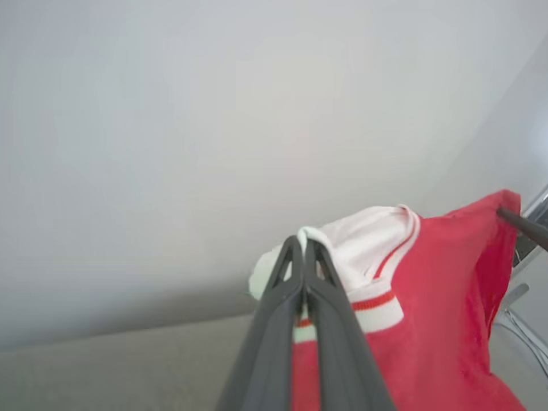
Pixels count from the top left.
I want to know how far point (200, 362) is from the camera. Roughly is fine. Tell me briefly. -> Its depth is about 12 in.
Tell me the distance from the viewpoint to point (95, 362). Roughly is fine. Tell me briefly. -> Around 11 in.
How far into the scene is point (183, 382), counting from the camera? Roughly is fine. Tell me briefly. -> It's roughly 11 in from the lens.
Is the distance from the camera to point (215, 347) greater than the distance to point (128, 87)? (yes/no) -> Yes
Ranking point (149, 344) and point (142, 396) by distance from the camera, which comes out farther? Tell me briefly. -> That's point (149, 344).
